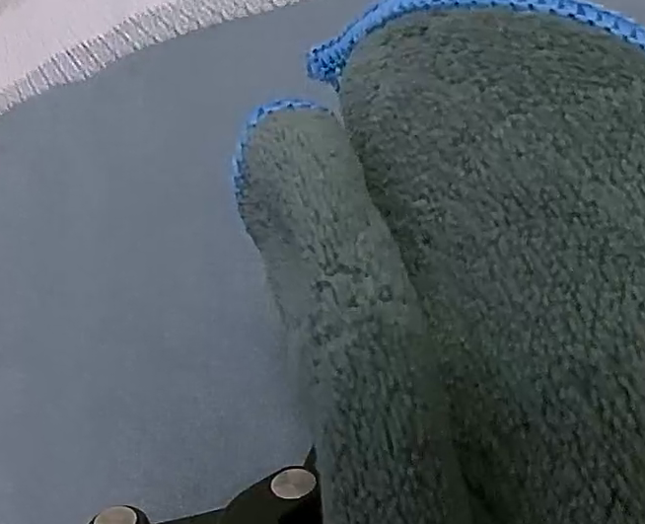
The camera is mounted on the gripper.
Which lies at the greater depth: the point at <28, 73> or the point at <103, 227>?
The point at <28, 73> is further.

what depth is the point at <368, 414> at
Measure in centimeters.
About 7.4cm.

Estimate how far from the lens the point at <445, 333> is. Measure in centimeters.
Somewhere near 7.7cm.

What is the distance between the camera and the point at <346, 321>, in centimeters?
It's 8.0cm away.

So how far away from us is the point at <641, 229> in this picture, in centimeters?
Estimated at 7.1cm.

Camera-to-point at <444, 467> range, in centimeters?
6.9cm from the camera.

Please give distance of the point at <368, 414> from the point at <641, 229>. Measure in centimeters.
Best guess: 4.3cm.

